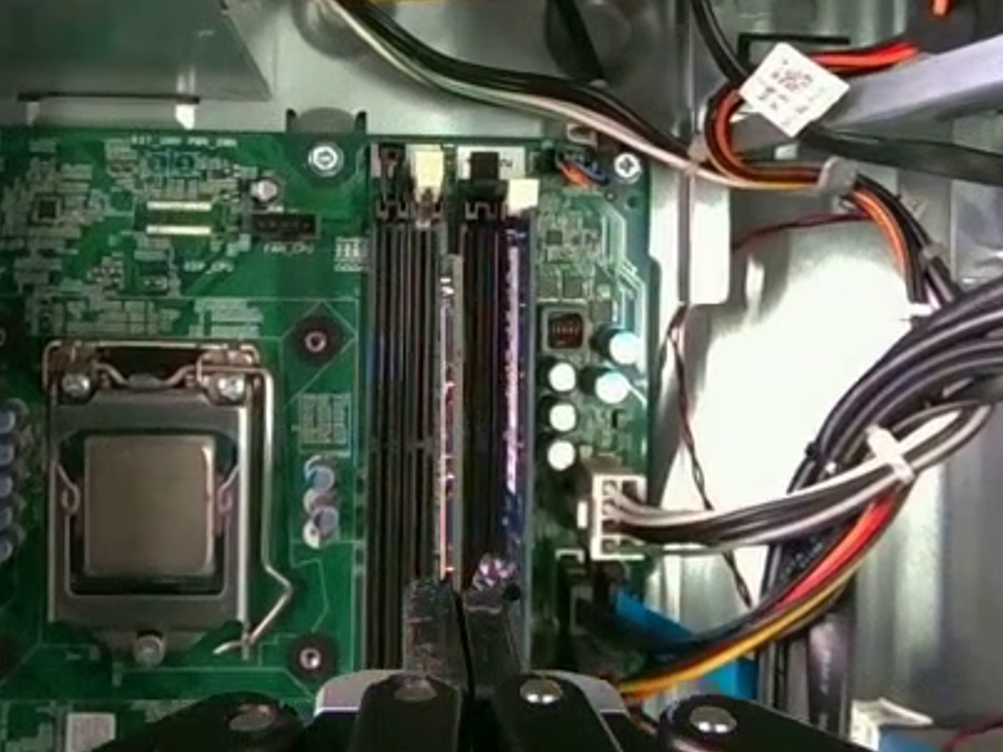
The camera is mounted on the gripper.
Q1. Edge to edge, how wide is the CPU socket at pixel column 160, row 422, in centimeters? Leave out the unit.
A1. 4.6

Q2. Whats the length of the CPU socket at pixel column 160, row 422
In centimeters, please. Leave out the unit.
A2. 6.7

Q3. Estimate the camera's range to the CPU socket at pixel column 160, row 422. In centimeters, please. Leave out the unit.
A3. 22.8

